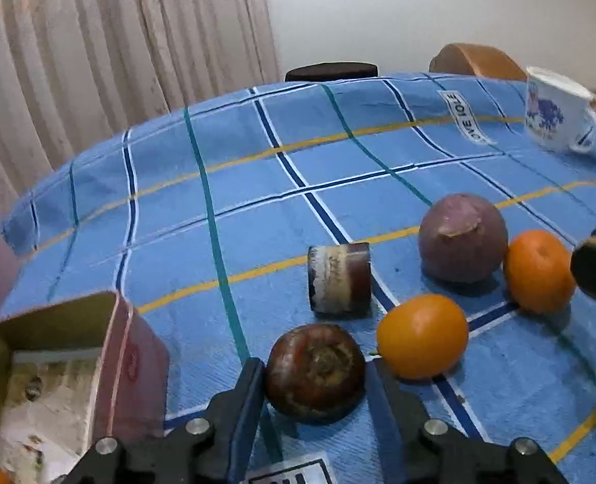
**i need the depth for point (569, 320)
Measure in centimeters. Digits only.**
12.2

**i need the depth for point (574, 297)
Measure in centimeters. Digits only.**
13.2

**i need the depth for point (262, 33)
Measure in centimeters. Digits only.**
194.6

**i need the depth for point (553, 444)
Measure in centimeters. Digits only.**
7.8

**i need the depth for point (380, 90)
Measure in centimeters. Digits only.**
32.2

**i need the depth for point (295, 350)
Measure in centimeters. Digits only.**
11.1

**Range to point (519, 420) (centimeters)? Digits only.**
9.2

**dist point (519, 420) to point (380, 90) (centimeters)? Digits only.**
33.9

